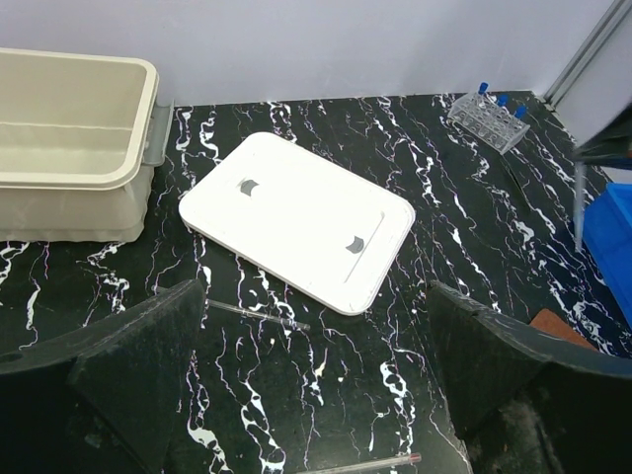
**Question:** With axes x right, y down, z forward, give the vector in mm that goes from the camera to the plastic pipette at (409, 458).
**Answer:** (98, 231, 405)

**Question:** Output the position of the white lid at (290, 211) relative to the camera: x, y, z in mm, axes x right, y down, z forward.
**Answer:** (-39, -42, 563)

